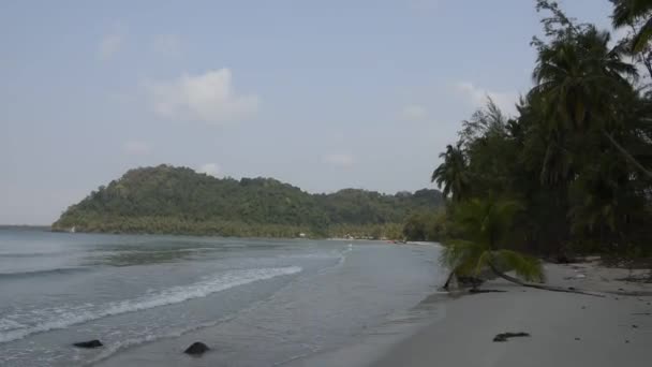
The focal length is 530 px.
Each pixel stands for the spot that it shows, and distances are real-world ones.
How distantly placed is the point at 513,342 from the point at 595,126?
685 inches

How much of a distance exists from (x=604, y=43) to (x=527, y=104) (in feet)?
37.0

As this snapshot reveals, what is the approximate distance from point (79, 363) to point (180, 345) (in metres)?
2.05

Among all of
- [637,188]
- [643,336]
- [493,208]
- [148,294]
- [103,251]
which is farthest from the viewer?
[103,251]

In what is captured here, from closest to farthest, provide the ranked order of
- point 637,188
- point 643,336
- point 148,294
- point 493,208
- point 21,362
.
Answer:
point 643,336, point 21,362, point 493,208, point 148,294, point 637,188

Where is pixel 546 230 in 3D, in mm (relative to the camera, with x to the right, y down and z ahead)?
(14601, 3091, 35438)

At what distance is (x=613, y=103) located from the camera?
71.4 ft

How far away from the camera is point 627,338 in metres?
7.93

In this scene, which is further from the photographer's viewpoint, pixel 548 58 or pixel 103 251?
pixel 103 251

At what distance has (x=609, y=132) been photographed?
79.5 ft

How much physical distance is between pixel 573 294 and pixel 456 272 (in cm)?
380

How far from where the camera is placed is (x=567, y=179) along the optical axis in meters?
33.7

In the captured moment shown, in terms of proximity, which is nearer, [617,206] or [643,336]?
[643,336]

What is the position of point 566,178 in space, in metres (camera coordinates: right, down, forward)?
(14.60, -0.29, 32.44)

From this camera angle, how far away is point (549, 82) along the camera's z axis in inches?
922

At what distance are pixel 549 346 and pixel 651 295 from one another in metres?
7.23

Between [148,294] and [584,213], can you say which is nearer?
[148,294]

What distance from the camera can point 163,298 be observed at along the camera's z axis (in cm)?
1898

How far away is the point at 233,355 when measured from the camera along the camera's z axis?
9.94 m

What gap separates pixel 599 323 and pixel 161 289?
17426mm

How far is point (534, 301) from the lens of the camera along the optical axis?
1309cm

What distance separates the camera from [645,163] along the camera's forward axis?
78.4 feet

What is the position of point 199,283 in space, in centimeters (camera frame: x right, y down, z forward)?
(-573, 456, 2433)
